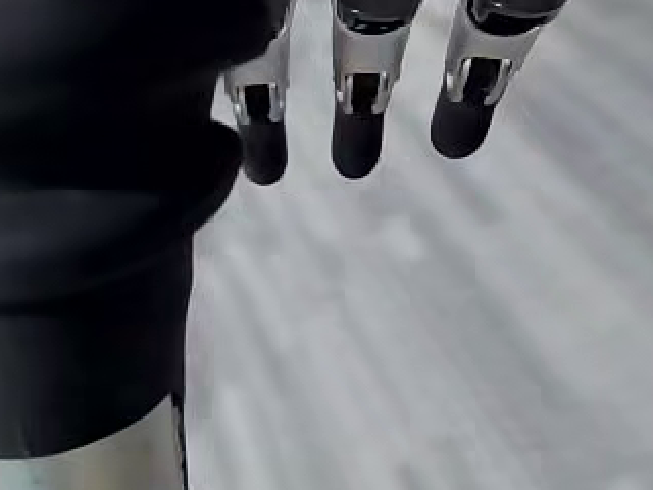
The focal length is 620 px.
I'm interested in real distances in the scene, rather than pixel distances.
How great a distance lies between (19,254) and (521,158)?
2.577 feet

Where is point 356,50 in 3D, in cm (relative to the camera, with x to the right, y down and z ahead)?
(0.7, -4.6, 15.5)

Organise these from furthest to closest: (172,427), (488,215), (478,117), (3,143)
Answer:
1. (488,215)
2. (478,117)
3. (172,427)
4. (3,143)

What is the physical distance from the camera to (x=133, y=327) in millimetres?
61

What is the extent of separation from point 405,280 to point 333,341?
0.493 ft

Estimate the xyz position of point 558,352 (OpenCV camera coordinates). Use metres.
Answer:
(0.251, 0.118, 0.692)

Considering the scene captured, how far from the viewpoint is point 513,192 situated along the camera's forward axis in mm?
780

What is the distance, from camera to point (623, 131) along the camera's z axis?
70.8 cm

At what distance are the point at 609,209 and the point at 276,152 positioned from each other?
0.613 m

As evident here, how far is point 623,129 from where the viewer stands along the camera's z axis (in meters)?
0.708

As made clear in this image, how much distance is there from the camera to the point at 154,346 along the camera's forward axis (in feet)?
0.209

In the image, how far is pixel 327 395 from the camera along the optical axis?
910 millimetres

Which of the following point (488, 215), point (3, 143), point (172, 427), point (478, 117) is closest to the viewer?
point (3, 143)

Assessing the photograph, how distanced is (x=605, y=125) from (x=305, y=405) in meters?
0.545

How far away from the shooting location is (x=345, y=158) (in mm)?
197

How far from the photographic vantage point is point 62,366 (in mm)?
57

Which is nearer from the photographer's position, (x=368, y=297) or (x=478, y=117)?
(x=478, y=117)

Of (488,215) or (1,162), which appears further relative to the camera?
(488,215)

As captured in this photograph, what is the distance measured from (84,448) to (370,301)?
839 mm

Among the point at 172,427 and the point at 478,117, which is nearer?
the point at 172,427

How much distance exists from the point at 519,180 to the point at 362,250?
247 mm

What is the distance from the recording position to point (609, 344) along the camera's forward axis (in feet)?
2.165

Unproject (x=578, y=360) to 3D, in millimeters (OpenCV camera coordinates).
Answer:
(266, 124, 676)
